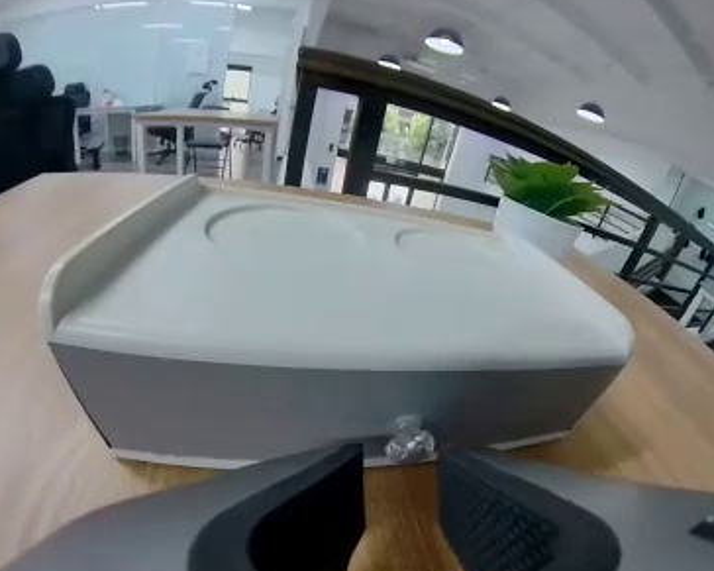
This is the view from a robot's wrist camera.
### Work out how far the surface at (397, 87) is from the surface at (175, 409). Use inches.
28.2 inches.

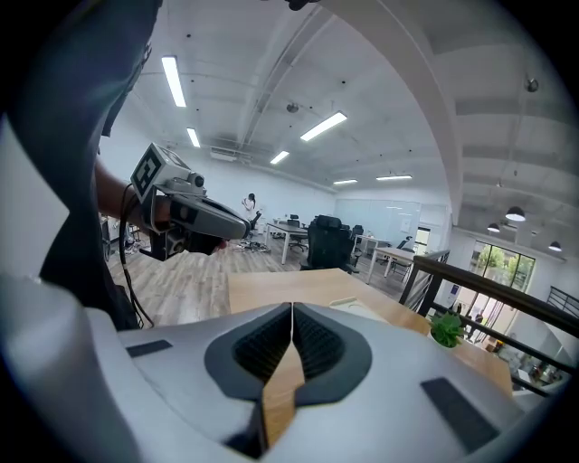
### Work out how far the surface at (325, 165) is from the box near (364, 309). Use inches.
243.9 inches.

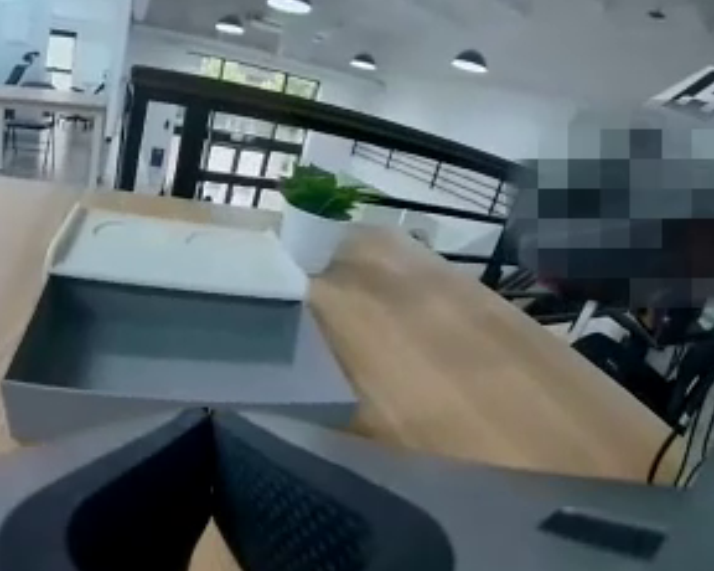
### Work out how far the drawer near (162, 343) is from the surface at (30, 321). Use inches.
4.9 inches.

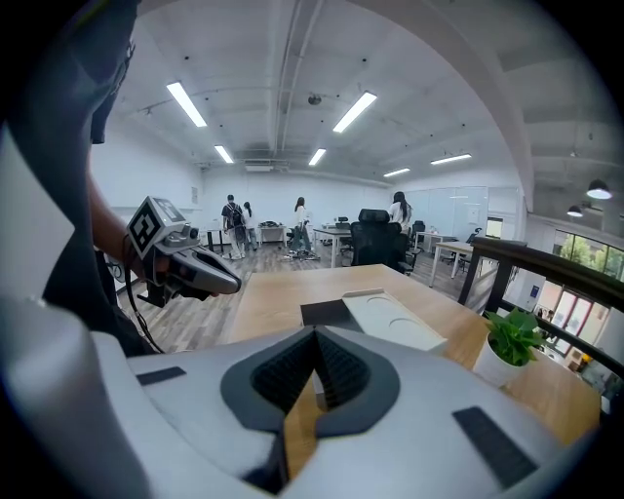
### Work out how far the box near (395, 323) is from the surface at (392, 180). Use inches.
290.0 inches.

